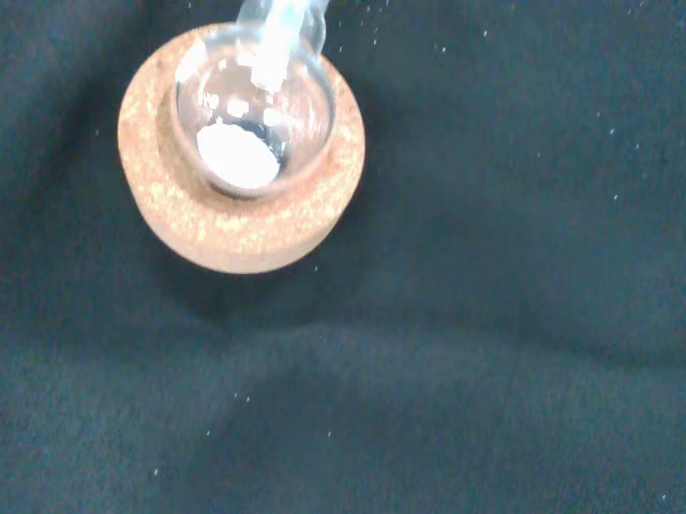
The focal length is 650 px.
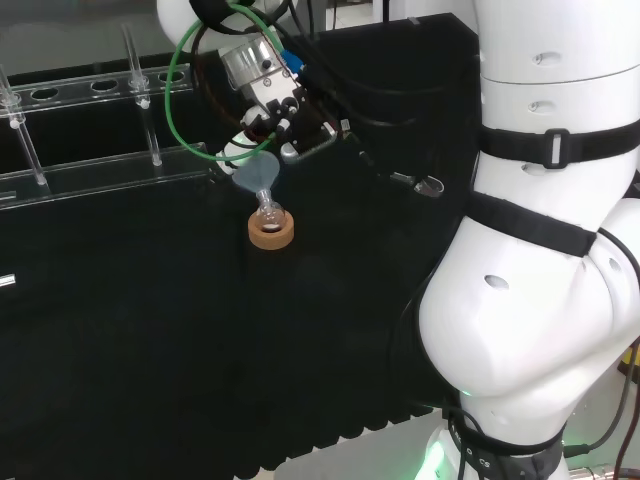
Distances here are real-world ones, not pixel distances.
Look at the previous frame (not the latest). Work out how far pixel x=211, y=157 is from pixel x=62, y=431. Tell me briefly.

Roughly 97 millimeters.

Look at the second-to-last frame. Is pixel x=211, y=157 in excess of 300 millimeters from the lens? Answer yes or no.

No.

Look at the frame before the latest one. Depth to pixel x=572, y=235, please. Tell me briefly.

Depth: 254 millimeters.

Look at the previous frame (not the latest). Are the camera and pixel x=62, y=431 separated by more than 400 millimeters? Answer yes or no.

No.

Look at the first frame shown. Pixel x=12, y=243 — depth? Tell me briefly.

Close to 215 millimeters.

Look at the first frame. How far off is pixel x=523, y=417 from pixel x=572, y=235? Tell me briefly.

Just about 73 millimeters.

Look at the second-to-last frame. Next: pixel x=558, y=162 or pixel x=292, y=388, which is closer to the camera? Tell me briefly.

The nearer one is pixel x=292, y=388.

